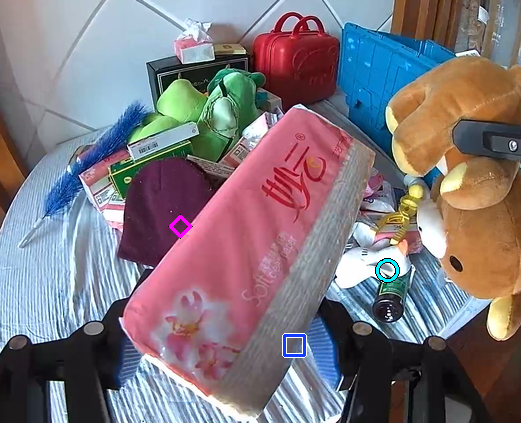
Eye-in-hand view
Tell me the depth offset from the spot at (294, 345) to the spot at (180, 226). 0.310 m
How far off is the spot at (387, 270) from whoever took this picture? 0.364 m
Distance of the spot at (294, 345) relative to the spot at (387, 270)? 0.340 m
